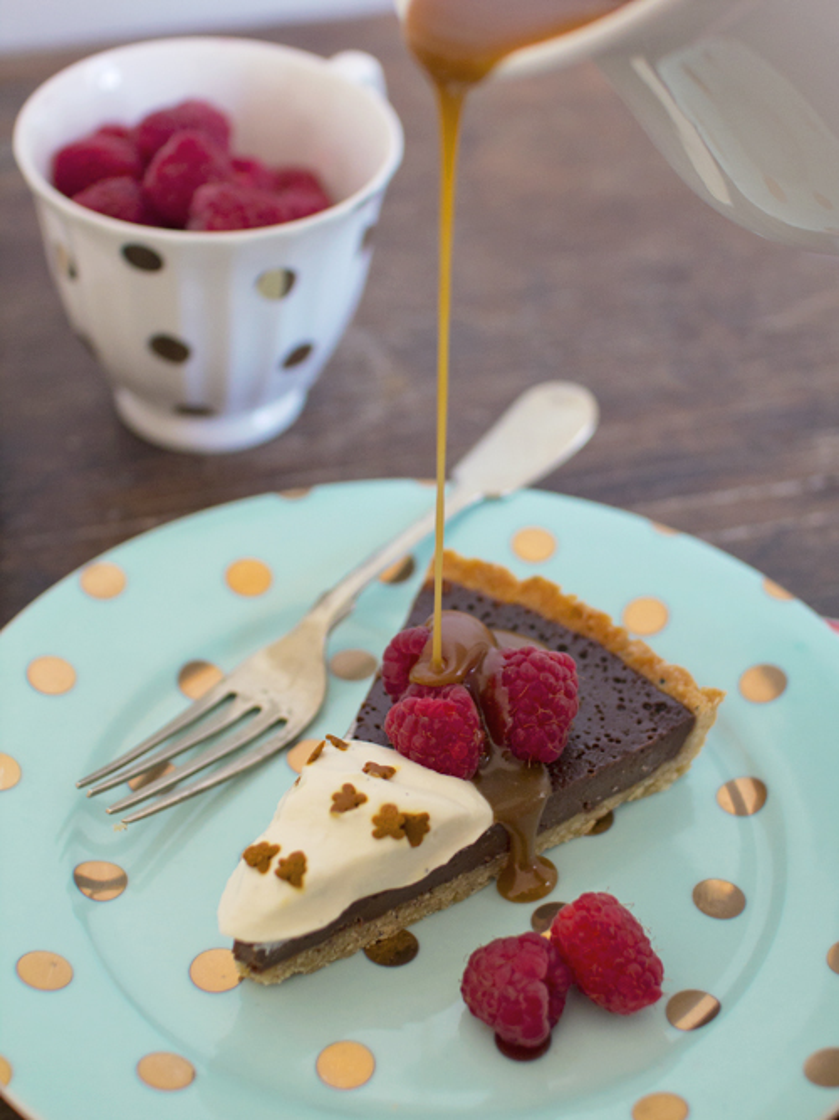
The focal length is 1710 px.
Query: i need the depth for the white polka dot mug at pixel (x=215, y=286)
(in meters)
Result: In camera coordinates, the white polka dot mug at pixel (x=215, y=286) has a depth of 0.378 meters.
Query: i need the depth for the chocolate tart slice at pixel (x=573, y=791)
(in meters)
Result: In camera coordinates, the chocolate tart slice at pixel (x=573, y=791) has a depth of 0.345 meters.
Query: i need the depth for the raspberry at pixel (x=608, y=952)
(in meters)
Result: In camera coordinates, the raspberry at pixel (x=608, y=952) has a depth of 0.305 meters.
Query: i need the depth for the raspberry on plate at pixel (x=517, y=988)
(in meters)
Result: In camera coordinates, the raspberry on plate at pixel (x=517, y=988) has a depth of 0.301 meters.
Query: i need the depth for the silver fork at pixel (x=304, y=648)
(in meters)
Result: In camera coordinates, the silver fork at pixel (x=304, y=648) has a depth of 0.366 meters.
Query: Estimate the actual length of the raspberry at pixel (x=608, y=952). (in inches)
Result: From one end to the other, the raspberry at pixel (x=608, y=952) is roughly 0.9 inches.
